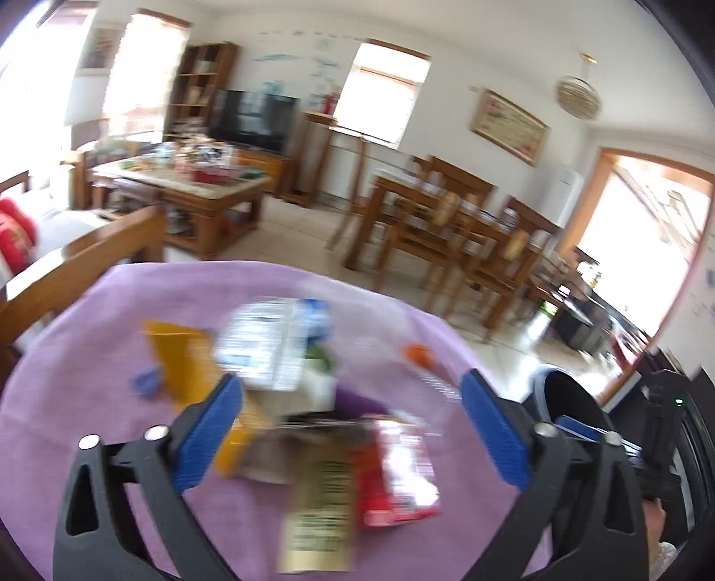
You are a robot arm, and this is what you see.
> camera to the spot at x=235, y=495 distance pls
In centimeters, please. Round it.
Roughly 15cm.
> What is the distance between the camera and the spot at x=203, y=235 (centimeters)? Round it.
Roughly 149cm.
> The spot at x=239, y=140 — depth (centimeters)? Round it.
Roughly 292cm.
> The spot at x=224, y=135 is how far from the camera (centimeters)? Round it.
Roughly 290cm.
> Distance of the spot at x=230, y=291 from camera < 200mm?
No.
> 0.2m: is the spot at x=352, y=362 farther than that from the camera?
Yes.
